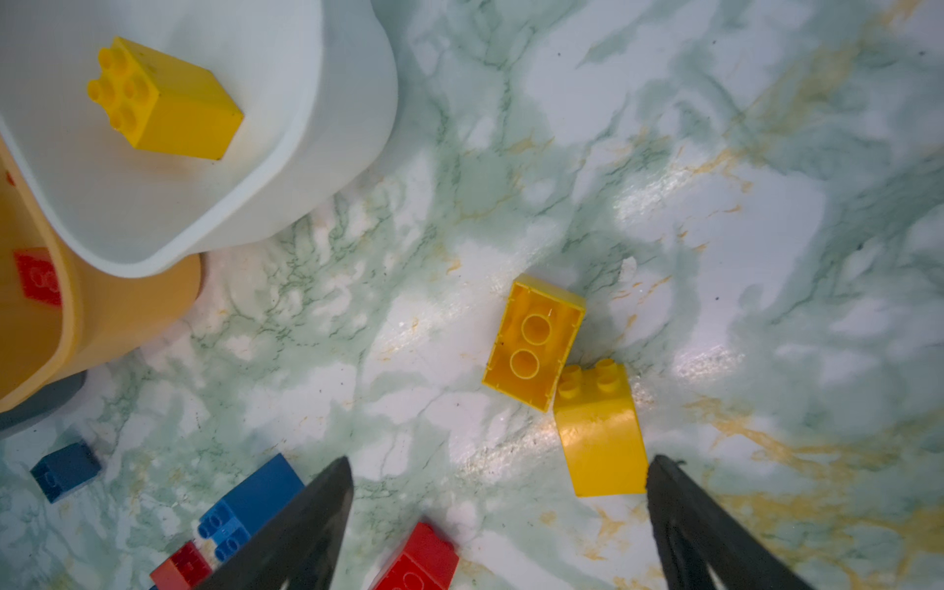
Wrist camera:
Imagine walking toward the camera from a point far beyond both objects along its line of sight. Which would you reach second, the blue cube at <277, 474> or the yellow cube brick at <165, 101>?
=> the yellow cube brick
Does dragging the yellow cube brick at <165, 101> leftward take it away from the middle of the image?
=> yes
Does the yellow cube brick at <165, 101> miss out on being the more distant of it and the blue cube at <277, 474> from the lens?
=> yes
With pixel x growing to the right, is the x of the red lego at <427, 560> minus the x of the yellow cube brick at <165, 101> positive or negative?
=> positive
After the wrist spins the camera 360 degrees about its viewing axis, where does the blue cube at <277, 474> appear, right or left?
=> left
